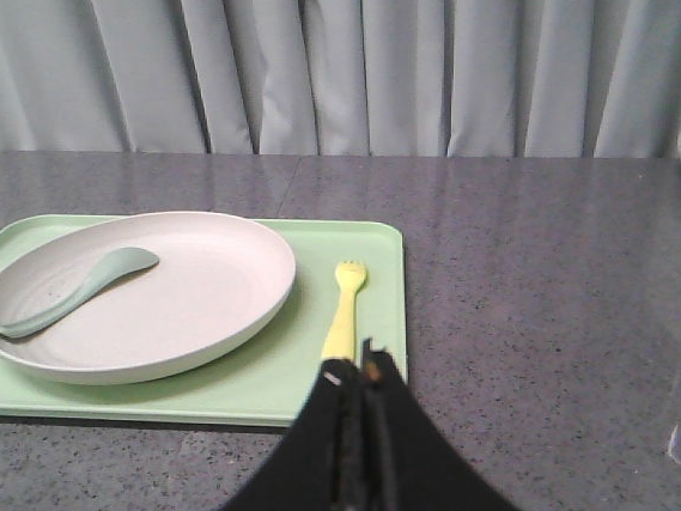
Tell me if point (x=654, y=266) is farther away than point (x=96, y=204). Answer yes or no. no
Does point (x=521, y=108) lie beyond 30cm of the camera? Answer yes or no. yes
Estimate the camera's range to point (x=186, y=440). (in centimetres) 34cm
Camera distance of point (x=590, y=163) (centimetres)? 74cm
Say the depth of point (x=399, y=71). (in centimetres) 73cm
